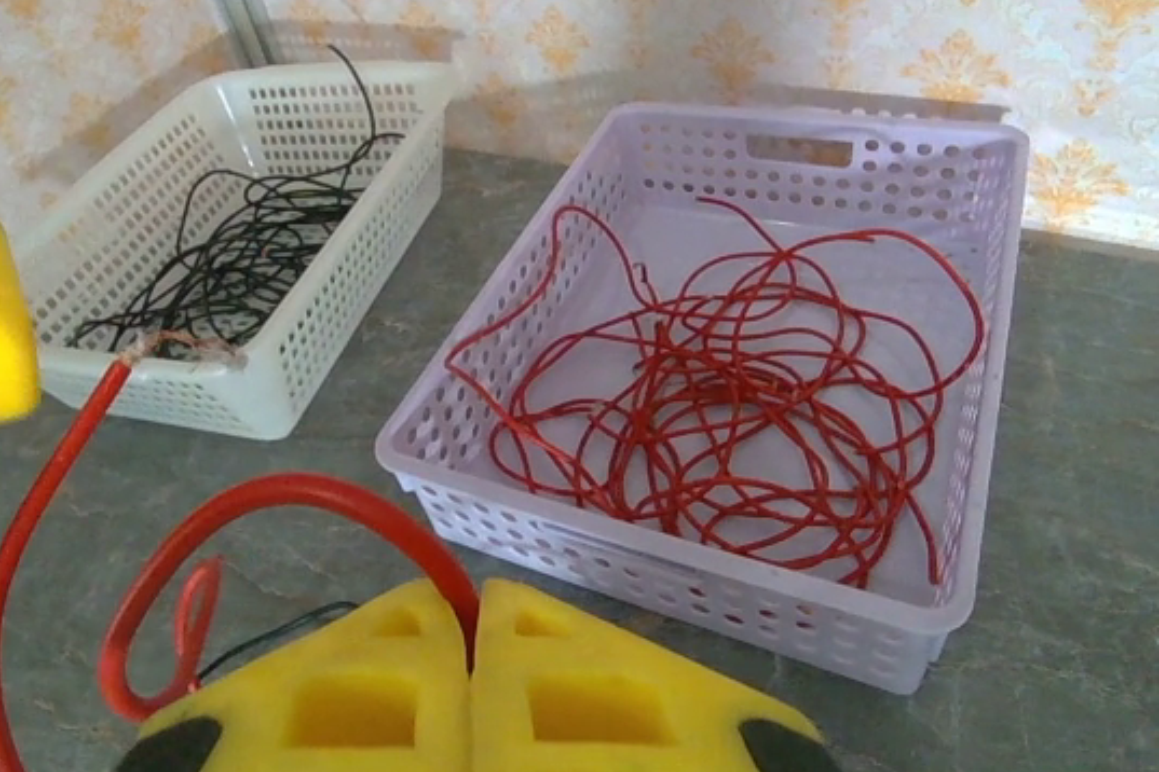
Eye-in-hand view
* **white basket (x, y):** (242, 393)
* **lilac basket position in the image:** (685, 587)
